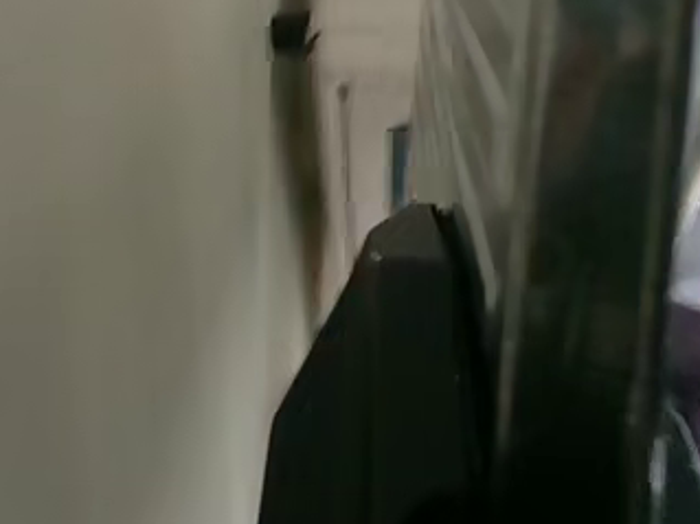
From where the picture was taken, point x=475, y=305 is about 6.9 cm away.
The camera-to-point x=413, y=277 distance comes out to 7.0 cm.
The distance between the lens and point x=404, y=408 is 6.2 cm.
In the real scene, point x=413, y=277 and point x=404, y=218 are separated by 2.0 cm, point to point.
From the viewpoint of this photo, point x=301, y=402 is 6.7 cm away.
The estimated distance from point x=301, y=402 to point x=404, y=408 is 0.9 cm.
